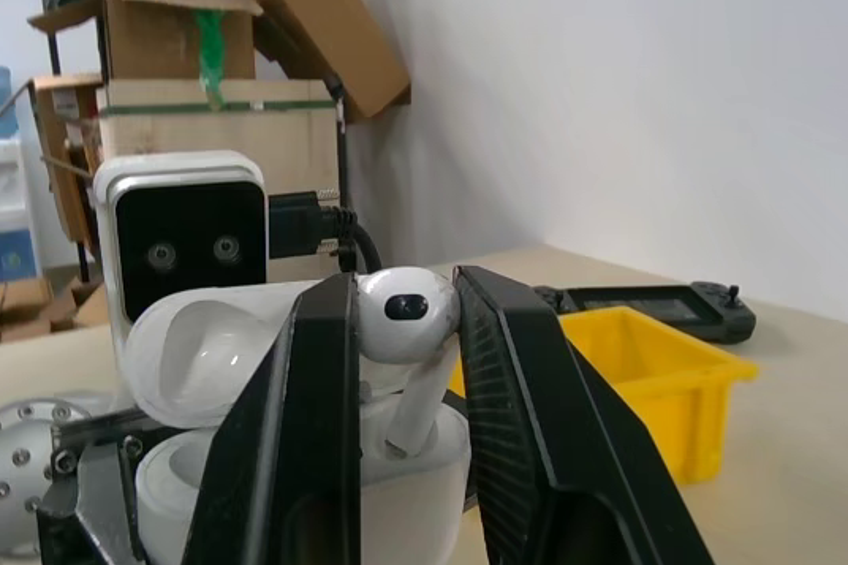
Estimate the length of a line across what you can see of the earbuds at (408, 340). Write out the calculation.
Real span ≈ 3.0 cm
Edges: (408, 268), (408, 456)
Apparent span = 456 - 268 = 188 px
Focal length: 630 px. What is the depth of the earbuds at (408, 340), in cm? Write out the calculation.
Distance from the camera = focal length × real span / apparent span = 630 × 3.0 / 188 = 10.1 cm
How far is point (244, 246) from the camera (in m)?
0.181
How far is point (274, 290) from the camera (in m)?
0.133
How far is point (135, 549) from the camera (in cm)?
10.7
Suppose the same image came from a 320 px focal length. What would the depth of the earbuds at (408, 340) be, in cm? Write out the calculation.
Distance from the camera = focal length × real span / apparent span = 320 × 3.0 / 188 = 5.1 cm
